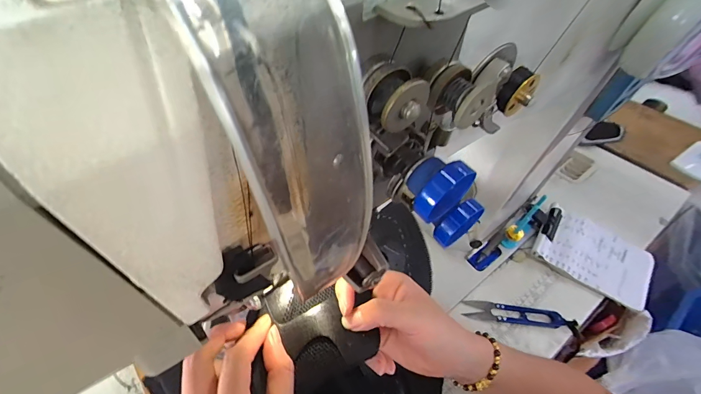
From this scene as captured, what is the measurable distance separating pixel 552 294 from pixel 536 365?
6.11 inches

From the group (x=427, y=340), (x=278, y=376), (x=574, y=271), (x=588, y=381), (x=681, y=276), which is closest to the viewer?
(x=278, y=376)

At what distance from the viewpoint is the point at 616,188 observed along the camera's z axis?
0.723 m

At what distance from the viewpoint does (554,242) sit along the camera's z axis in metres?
0.517

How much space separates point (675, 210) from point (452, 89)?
0.796 meters

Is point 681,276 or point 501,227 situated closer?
point 501,227

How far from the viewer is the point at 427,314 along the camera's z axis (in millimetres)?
263

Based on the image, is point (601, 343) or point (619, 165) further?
point (619, 165)

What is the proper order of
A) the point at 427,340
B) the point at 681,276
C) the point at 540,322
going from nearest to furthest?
the point at 427,340 < the point at 540,322 < the point at 681,276

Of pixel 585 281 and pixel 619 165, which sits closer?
pixel 585 281

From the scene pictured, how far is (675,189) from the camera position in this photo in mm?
621

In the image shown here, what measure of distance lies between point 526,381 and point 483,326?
0.106m

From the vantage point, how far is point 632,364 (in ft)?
1.812

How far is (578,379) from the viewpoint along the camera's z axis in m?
0.358

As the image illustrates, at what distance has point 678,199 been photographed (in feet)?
2.083

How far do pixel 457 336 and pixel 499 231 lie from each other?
29.5 centimetres

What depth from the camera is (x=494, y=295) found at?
0.483m

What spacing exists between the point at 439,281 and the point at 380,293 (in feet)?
0.734

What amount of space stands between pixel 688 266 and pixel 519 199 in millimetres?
593

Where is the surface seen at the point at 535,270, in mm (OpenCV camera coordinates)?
(266, 105, 506)

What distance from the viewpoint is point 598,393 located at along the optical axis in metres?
0.359

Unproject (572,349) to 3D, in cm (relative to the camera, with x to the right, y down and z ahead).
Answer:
(27.7, 19.0, 43.8)

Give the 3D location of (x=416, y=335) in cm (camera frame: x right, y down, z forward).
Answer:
(4.9, 10.2, 25.8)
